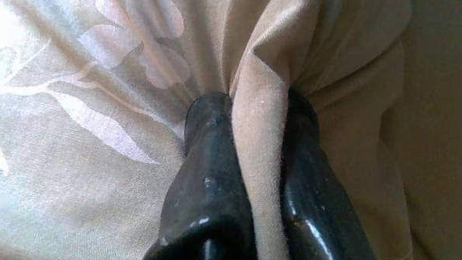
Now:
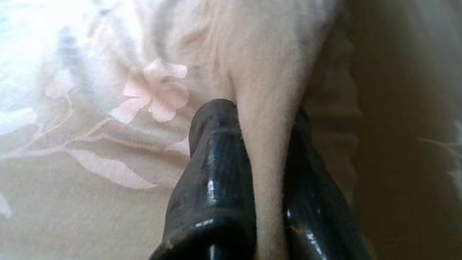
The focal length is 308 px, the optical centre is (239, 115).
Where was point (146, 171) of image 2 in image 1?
moved
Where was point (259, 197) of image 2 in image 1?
moved
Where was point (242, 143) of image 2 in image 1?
moved
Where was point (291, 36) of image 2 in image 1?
moved
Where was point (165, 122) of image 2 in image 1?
moved
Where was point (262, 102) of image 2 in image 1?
moved
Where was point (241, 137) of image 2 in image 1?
moved
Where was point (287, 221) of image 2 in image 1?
on the gripper
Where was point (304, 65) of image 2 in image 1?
moved
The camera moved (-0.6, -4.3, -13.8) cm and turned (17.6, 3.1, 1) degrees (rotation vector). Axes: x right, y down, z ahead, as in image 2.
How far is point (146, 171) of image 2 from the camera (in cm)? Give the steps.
In image 1: it moved, so can't triangulate
Estimated depth ≈ 10.4 cm
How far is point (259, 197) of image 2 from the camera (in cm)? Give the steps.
In image 1: it moved, so can't triangulate
Estimated depth ≈ 5.7 cm
